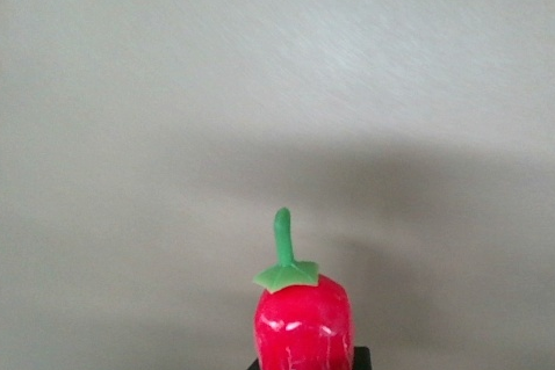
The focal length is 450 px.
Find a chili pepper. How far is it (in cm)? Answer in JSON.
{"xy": [302, 354], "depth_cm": 12.8}
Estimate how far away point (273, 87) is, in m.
0.214
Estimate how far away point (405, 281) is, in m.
0.229
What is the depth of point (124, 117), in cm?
22.3
